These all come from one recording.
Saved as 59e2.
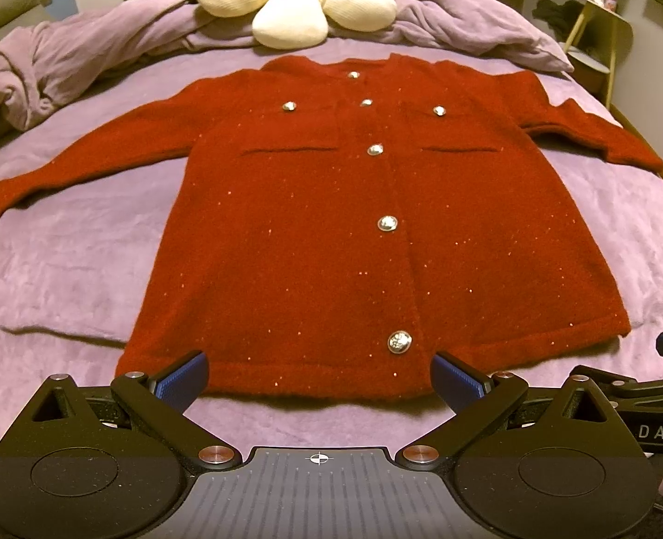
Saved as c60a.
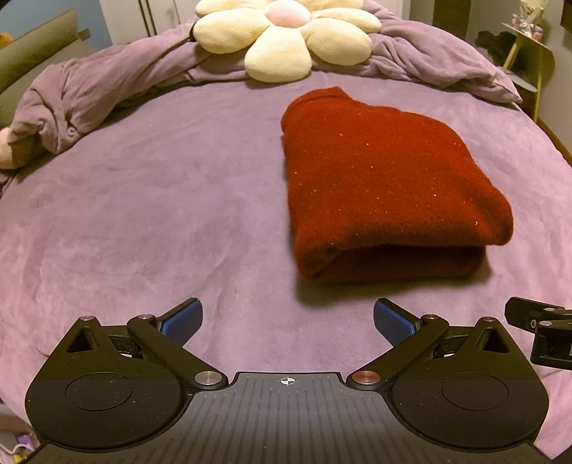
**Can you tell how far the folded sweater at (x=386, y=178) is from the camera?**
8.4 inches.

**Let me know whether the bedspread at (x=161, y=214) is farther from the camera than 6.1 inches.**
Yes.

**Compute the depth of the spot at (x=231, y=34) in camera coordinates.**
20.1 inches.

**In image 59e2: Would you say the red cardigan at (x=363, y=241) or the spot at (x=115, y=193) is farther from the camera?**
The spot at (x=115, y=193).

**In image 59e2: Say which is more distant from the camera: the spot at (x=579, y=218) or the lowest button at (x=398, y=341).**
The spot at (x=579, y=218).

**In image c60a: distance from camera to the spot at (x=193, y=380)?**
2.4 inches.

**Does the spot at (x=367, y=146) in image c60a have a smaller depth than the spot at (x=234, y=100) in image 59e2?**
Yes.

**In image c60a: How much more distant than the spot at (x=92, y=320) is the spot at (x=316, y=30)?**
17.3 inches.

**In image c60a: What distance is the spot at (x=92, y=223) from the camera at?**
14.1 inches.

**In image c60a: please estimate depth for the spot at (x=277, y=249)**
11.6 inches.

